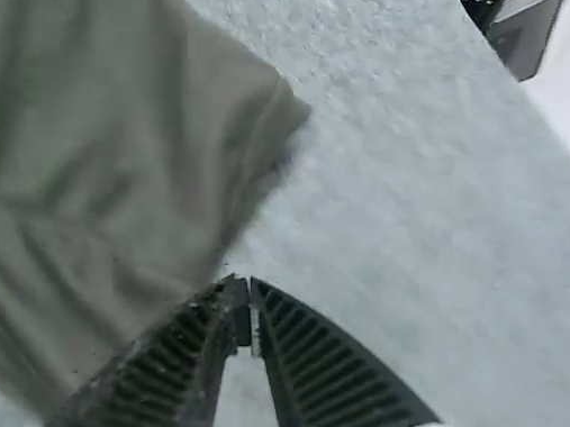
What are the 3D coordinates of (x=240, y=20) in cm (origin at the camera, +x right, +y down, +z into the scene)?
(-2.6, -11.3, 30.1)

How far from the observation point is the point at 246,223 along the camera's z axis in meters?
0.283

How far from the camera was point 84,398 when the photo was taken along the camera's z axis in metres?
0.089

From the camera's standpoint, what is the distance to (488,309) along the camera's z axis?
363mm

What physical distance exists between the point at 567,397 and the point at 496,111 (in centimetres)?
22.1

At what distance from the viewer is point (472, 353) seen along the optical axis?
0.349 m

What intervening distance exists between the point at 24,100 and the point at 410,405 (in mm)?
228

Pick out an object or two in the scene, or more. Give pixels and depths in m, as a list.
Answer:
- sleeve (254,107): 0.297 m

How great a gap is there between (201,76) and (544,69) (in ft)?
3.098

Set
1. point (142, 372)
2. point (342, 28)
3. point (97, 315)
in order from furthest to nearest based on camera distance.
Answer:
point (342, 28) → point (97, 315) → point (142, 372)

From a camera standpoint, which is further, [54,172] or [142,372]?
[54,172]

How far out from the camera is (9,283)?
0.228 metres

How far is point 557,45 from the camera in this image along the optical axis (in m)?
1.033

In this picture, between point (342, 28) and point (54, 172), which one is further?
point (342, 28)

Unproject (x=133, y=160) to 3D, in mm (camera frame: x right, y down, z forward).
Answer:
(-77, -27, 261)

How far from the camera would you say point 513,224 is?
1.268 feet

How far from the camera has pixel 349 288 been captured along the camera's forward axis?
30.9 centimetres
